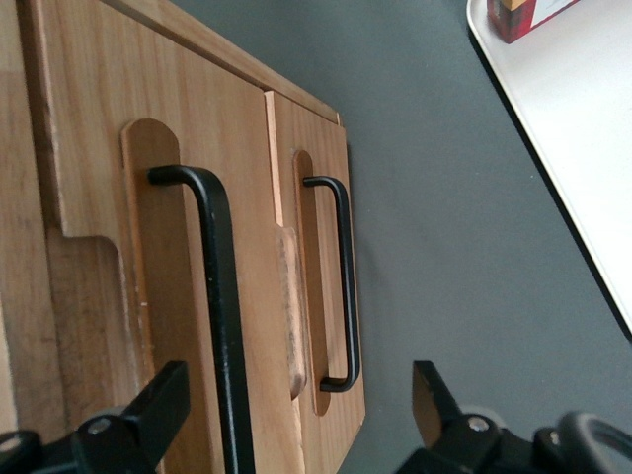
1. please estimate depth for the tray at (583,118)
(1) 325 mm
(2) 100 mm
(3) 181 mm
1
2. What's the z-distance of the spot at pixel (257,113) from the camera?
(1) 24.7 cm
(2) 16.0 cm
1
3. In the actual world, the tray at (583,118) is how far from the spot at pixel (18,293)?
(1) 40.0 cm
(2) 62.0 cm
1
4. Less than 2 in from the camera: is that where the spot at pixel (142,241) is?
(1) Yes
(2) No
2
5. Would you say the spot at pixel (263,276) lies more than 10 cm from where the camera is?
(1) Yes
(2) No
1
